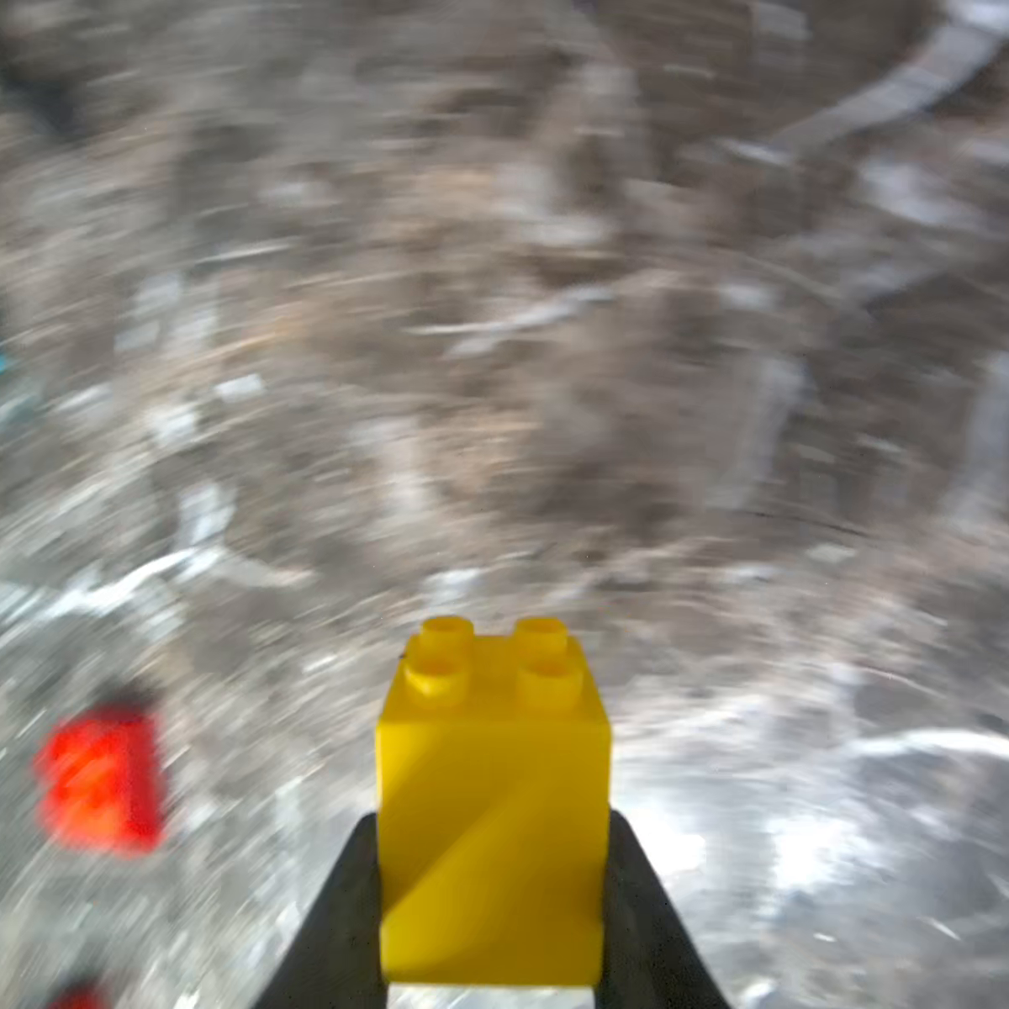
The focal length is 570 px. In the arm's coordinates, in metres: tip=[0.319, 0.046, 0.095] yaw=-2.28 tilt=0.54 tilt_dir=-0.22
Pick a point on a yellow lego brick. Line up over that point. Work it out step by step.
Yellow lego brick: at (493, 723)
Going straight down, the gripper lands at: (485, 841)
Offset right in the picture ~ 0.006 m
Offset up in the picture ~ 0.025 m
Picture right, in the arm's axes = (cos(yaw), sin(yaw)) = (cos(-2.28), sin(-2.28)) = (-0.651, -0.759)
Picture up, in the arm's axes = (-sin(yaw), cos(yaw)) = (0.759, -0.651)
Move = offset right * picture right + offset up * picture up = 0.006 * (-0.651, -0.759) + 0.025 * (0.759, -0.651) = (0.015, -0.021) m
Target = tip + move = (0.319, 0.046) + (0.015, -0.021) = (0.334, 0.025) m
Distance to move = sqrt(0.015**2 + (-0.021)**2) = 0.026 m
Lined up before moving (within 0.02 m)? 0.026 >= 0.02, so no
